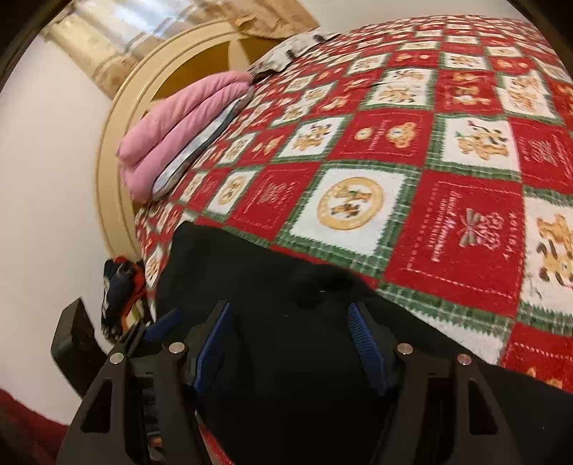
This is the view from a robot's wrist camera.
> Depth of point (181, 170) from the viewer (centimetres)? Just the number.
57.0
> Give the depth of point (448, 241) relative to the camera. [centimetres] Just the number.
10.7
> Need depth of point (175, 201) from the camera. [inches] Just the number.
19.4
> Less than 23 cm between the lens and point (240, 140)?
no
